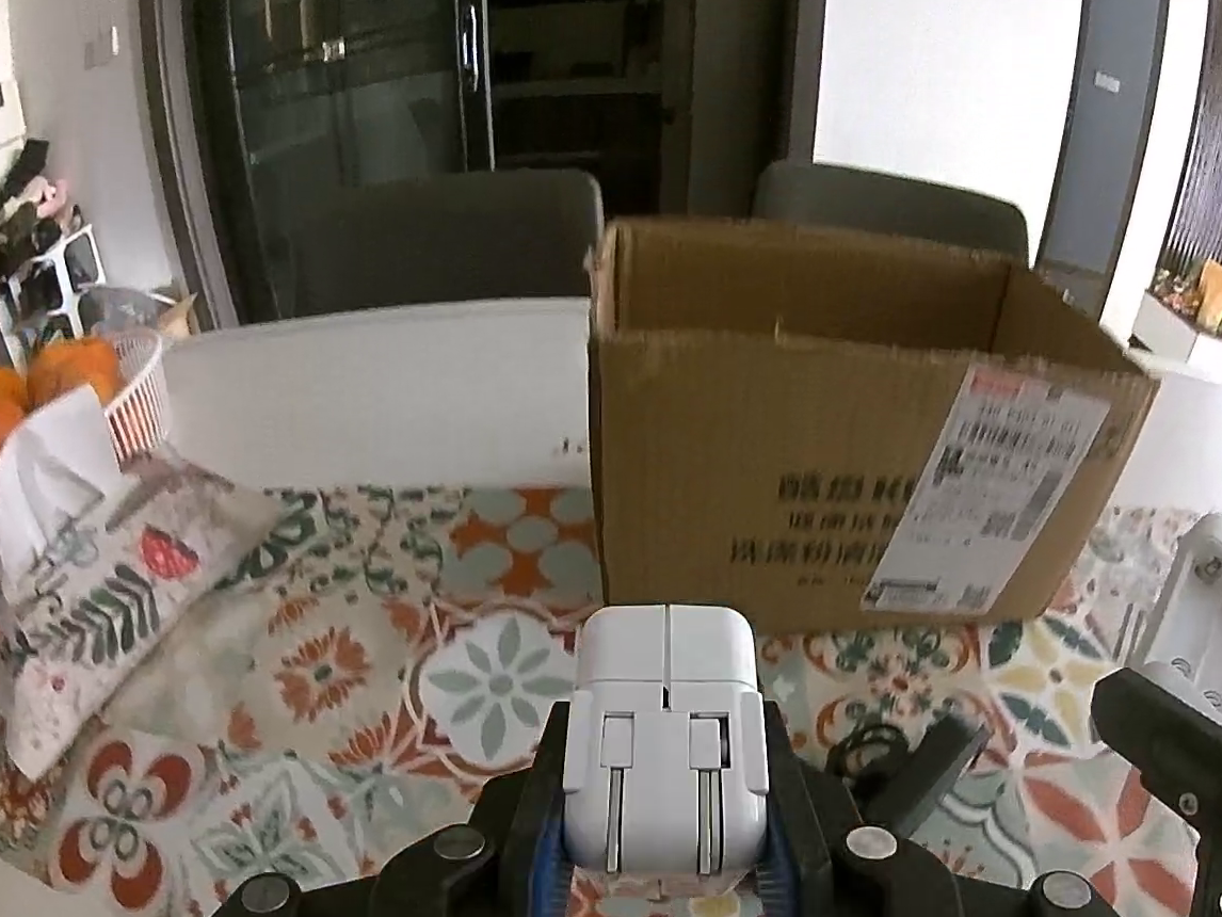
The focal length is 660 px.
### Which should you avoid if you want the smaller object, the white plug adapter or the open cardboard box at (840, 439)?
the open cardboard box

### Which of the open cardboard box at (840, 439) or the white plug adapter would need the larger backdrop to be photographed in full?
the open cardboard box

